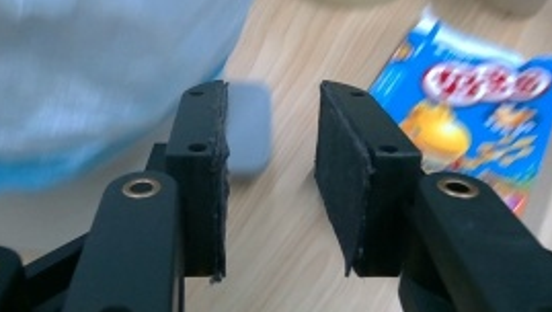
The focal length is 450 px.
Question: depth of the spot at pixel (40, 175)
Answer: Maybe 12.6 centimetres.

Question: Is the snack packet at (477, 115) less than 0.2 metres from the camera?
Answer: Nope

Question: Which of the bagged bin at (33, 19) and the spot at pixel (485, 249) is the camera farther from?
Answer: The bagged bin at (33, 19) is more distant.

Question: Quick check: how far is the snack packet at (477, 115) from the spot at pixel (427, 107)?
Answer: Somewhere around 3.0 centimetres.

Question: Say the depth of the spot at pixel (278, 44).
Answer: 36.0 centimetres, roughly.

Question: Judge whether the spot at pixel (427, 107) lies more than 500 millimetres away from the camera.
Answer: Nope

